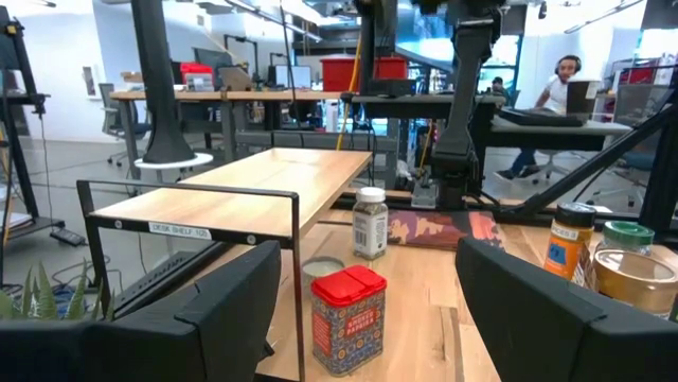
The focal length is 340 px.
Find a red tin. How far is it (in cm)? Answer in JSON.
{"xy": [348, 317], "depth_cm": 30.0}
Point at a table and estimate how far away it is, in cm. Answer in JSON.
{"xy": [581, 128], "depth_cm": 93.4}
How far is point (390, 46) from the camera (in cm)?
99.7
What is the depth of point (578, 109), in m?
1.079
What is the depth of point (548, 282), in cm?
7.3
